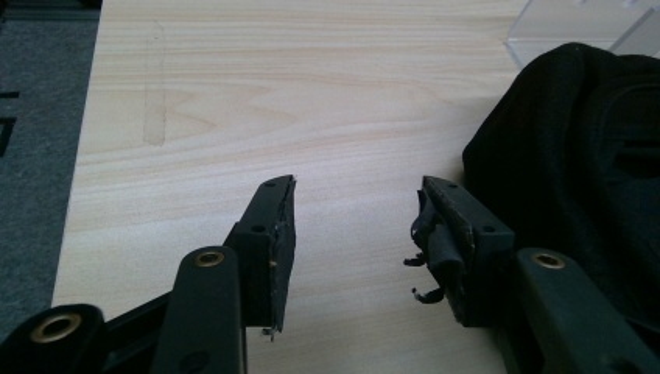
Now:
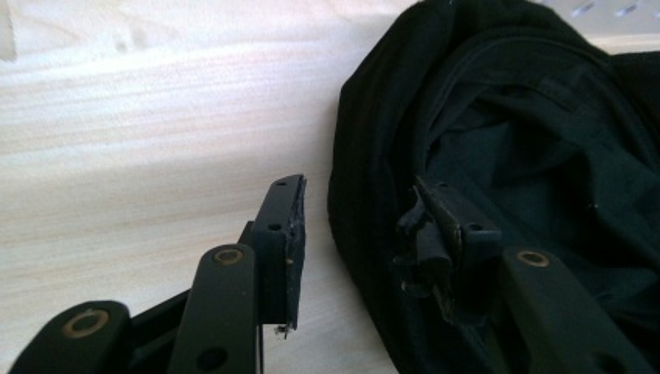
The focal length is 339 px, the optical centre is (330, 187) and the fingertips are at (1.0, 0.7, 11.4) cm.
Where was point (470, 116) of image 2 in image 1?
[620, 171]
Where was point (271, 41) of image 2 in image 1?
[381, 122]
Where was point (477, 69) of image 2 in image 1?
[611, 121]
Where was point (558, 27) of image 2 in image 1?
out of view
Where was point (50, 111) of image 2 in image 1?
[186, 185]
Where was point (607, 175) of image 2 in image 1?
out of view
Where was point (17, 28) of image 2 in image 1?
[169, 121]
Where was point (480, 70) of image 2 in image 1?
[614, 123]
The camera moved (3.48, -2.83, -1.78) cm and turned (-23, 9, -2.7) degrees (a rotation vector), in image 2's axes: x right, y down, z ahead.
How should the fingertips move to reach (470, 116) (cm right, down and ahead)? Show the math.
Same point in image 1: (620, 171)
Lens distortion: small
With the camera's turn undone = (620, 171) rotated by (23, -9, 2.7) degrees = (562, 47)
Disparity in x = 562 - 470 = 92 px
Pixels from centre = 562 - 330 = 232 px
Depth = (focal length · move right - pixels from centre · move ahead) / disparity = (339 · 3.48 - 232 · (-1.78)) / 92 = (1179.72 - (-412.96)) / 92 = 1592.68 / 92 = 17.3 cm
Right of the camera = (x - centre x) · depth / focal length = (470 - 330) · 17.3 / 339 = 7.1 cm
Down from the camera = (y - centre y) · depth / focal length = (116 - 187) · 17.3 / 339 = -3.6 cm
Offset = (right, down, depth) - fingertips = (7.1, -3.6, 17.3) - (1.0, 0.7, 11.4) = (6.1, -4.3, 5.9) cm
Is that point where the fingertips would close? no
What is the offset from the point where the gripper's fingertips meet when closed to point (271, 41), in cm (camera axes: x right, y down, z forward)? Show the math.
Same point in image 1: (381, 122)
Lens distortion: small
With the camera's turn undone = (381, 122) rotated by (23, -9, 2.7) degrees = (338, -37)
Disparity in y = -37 - 41 = -78 px
Pixels from centre = -37 - 187 = -224 px
Depth = (focal length · move down - pixels from centre · move ahead) / disparity = (339 · (-2.83) - (-224) · (-1.78)) / (-78) = (-959.37 - 398.72) / (-78) = -1358.09 / (-78) = 17.4 cm
Right of the camera = (x - centre x) · depth / focal length = (271 - 330) · 17.4 / 339 = -3.0 cm
Down from the camera = (y - centre y) · depth / focal length = (41 - 187) · 17.4 / 339 = -7.5 cm
Offset = (right, down, depth) - fingertips = (-3.0, -7.5, 17.4) - (1.0, 0.7, 11.4) = (-4.0, -8.2, 6.0) cm
Is that point where the fingertips would close? no
